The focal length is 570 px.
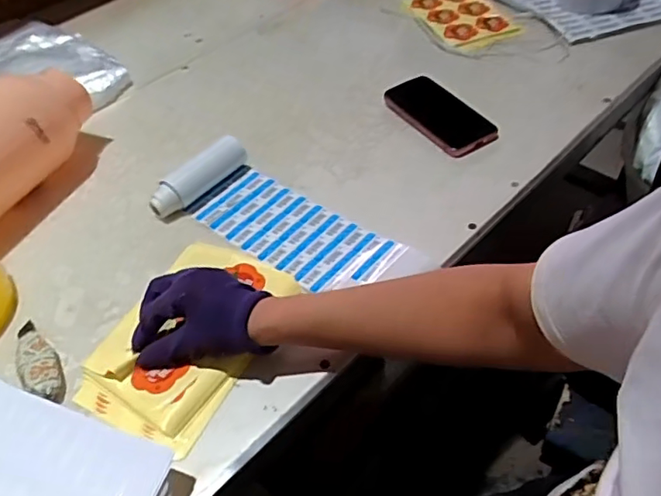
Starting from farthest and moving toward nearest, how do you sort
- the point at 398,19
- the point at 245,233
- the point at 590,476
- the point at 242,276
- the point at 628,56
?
the point at 398,19, the point at 628,56, the point at 245,233, the point at 242,276, the point at 590,476

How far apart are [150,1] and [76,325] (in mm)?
681

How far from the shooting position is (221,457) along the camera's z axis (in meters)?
0.496

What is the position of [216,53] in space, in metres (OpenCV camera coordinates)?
(-0.193, -0.330, 0.959)

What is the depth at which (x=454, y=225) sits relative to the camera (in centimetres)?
65.7

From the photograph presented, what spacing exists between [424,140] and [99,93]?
0.495m

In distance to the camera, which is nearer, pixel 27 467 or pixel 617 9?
pixel 27 467

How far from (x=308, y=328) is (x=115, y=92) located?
577 millimetres

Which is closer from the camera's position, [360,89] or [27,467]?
[27,467]

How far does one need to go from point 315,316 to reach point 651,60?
0.715m

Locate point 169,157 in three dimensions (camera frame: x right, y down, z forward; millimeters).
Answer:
(-227, -127, 798)

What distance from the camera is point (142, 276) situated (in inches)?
25.02

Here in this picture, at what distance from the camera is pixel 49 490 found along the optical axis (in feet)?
1.482

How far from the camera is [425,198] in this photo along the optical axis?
692 mm

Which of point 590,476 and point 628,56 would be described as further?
point 628,56

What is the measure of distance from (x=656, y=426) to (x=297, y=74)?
2.420 ft

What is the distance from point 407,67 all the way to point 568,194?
657mm

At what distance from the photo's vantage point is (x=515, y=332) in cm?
46.2

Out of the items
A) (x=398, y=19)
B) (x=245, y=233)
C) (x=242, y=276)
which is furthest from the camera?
(x=398, y=19)

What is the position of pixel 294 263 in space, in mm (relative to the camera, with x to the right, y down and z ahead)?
(-41, 17, 637)

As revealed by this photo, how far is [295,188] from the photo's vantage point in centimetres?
71.3

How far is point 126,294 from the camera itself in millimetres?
621

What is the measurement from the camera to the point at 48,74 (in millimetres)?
725
